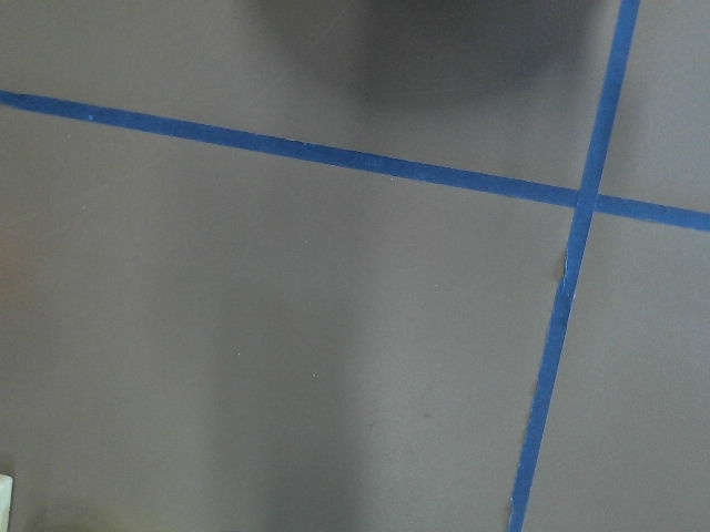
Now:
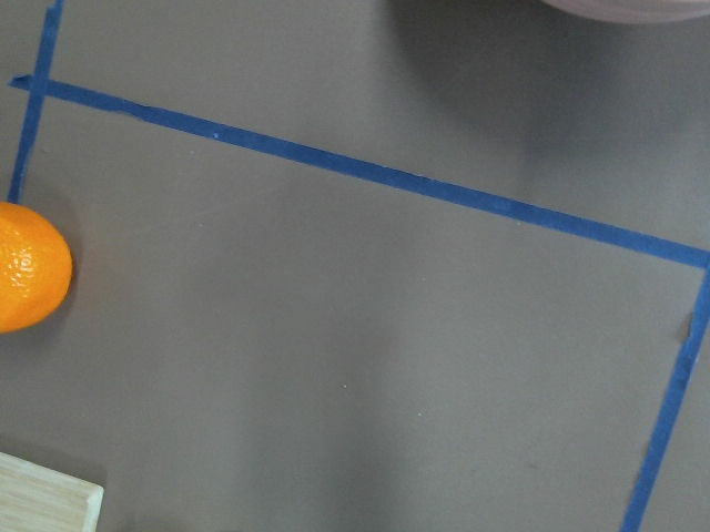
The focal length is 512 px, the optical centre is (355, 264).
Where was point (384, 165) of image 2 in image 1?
[257, 133]
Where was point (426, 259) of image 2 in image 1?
[307, 222]
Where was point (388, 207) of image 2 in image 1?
[266, 174]
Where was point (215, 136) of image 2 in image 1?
[90, 118]
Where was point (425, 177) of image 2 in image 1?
[298, 141]
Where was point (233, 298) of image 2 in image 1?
[123, 277]
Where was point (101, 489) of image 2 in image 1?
[10, 479]
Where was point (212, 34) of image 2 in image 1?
[77, 18]
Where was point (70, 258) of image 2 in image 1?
out of view
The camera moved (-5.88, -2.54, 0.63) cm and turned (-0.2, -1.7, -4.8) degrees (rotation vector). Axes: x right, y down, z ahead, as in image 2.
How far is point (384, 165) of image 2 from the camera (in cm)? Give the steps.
Match in image 1: (257, 133)
Lens distortion: small
Corrected for the turn = (257, 133) rotated by (0.2, 1.7, 4.8) degrees = (284, 125)
Parallax in x = 284 - 384 = -100 px
Pixels from centre = 284 - 355 = -71 px
Depth = (focal length · move right - pixels from centre · move ahead) / parallax = (512 · (-5.88) - (-71) · 0.63) / (-100) = (-3010.56 - (-44.73)) / (-100) = -2965.83 / (-100) = 29.7 cm
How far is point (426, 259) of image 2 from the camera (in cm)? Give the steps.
Match in image 1: (307, 222)
Lens distortion: small
Corrected for the turn = (307, 222) rotated by (0.2, 1.7, 4.8) degrees = (326, 217)
Parallax in x = 326 - 426 = -100 px
Pixels from centre = 326 - 355 = -29 px
Depth = (focal length · move right - pixels from centre · move ahead) / parallax = (512 · (-5.88) - (-29) · 0.63) / (-100) = (-3010.56 - (-18.27)) / (-100) = -2992.29 / (-100) = 29.9 cm
